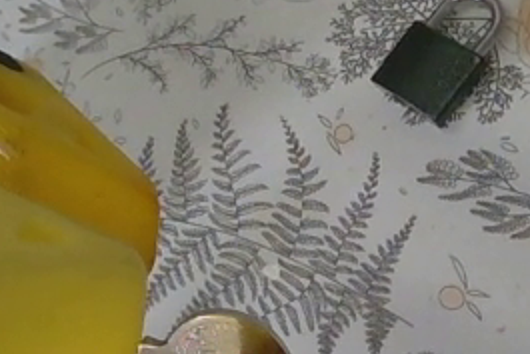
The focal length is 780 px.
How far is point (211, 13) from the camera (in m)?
0.348
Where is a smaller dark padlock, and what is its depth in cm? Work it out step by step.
Position in the image: (429, 71)
Opposite edges: (415, 25), (481, 74)
Apparent span = sqrt((481 - 415)^2 + (74 - 25)^2) = 82 px
Actual span: about 3.0 cm
Depth = focal length * actual span / apparent span = 780 * 3.0 / 82 = 28.5 cm
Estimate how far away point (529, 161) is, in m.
0.260
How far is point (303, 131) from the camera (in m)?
0.305
